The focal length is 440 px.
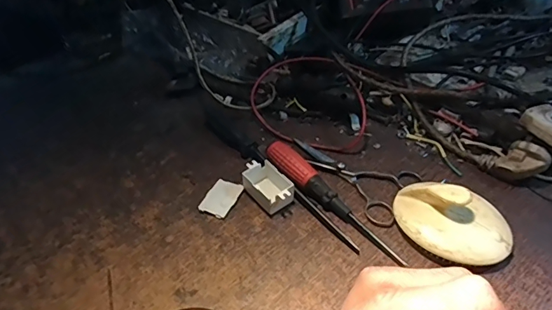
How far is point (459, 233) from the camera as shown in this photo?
13.37 inches

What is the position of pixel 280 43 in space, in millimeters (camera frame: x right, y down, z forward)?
(5, -137, 537)

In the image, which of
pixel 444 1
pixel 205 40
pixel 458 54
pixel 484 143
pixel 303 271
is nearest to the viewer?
pixel 303 271

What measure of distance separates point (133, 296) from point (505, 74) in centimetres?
42.7

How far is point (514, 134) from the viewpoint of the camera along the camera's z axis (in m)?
0.421

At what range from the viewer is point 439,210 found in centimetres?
35.6

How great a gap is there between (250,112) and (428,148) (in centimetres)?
18.7

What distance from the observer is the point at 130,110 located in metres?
0.491

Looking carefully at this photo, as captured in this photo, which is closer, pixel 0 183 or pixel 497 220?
pixel 497 220

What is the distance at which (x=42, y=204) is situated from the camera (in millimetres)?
389

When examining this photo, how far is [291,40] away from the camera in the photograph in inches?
21.66

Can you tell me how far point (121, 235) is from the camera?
0.363 m

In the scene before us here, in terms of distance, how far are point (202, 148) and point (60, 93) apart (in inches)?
8.16

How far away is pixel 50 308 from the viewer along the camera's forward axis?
318 mm

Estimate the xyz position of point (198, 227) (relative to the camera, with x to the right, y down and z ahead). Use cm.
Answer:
(-6.6, 6.1, 36.9)

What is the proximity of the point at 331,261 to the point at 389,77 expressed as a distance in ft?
0.757

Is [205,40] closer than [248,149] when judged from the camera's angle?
No

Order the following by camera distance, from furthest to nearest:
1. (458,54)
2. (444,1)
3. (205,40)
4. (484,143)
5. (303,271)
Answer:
(444,1) → (205,40) → (458,54) → (484,143) → (303,271)

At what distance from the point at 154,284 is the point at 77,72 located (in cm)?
33.9

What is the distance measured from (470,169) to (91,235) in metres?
0.348

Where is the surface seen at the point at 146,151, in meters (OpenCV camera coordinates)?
(-0.130, -0.004, 0.440)

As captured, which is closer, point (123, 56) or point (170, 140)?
point (170, 140)

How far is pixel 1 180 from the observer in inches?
16.35
